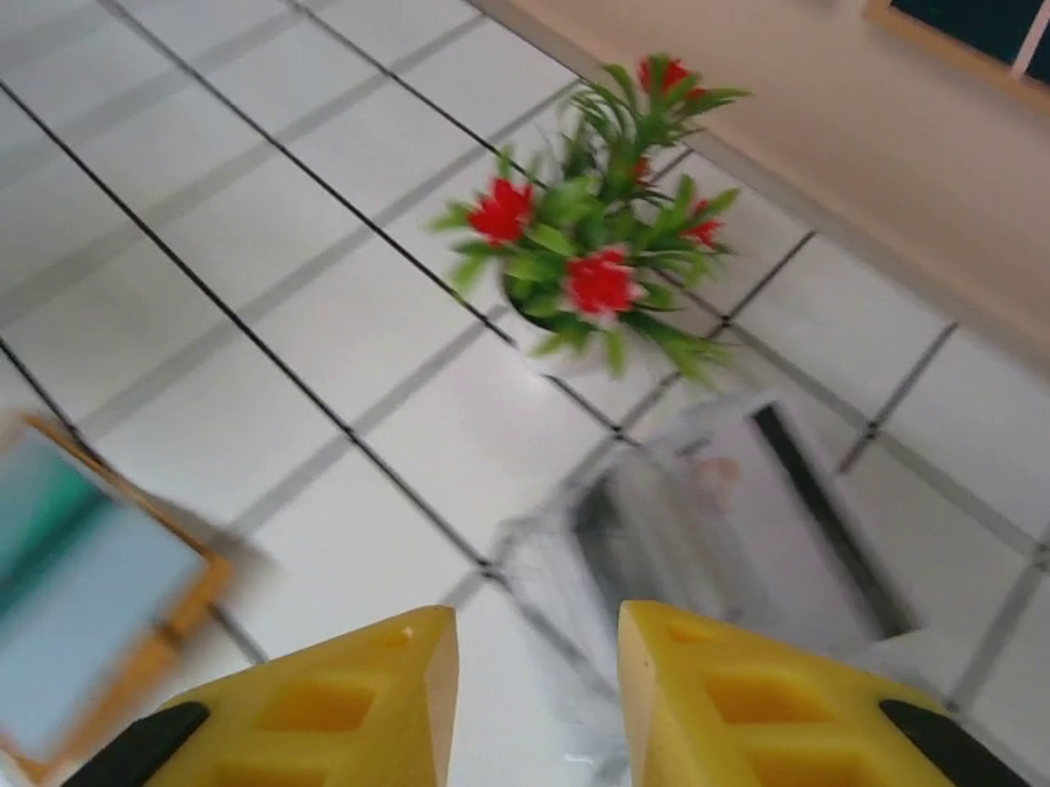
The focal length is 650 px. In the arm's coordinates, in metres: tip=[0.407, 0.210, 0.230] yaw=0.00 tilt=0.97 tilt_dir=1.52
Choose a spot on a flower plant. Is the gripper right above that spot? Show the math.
Flower plant: pixel (591, 246)
Spot straight below the gripper: (502, 719)
Offset right in the image ≈ 0.032 m
Offset up in the image ≈ 0.166 m
Image right, in the arm's axes = (cos(yaw), sin(yaw)) = (cos(0.00), sin(0.00)) = (1.000, 0.000)
Image up, in the arm's axes = (-sin(yaw), cos(yaw)) = (0.000, 1.000)
Move = offset right × image right + offset up × image up = 0.032 × (1.000, 0.000) + 0.166 × (0.000, 1.000) = (0.032, 0.166) m
New position = tip + move = (0.407, 0.210) + (0.032, 0.166) = (0.439, 0.376) m
Distance to move = √(0.032² + 0.166²) = 0.169 m
Lined up (within 0.02 m)? 0.169 ≥ 0.02, so no
